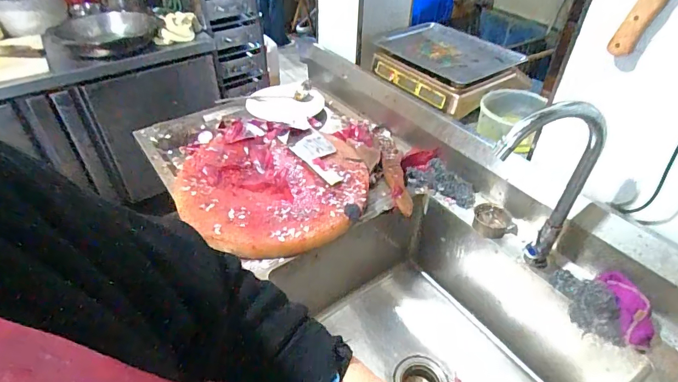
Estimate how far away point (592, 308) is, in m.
0.657
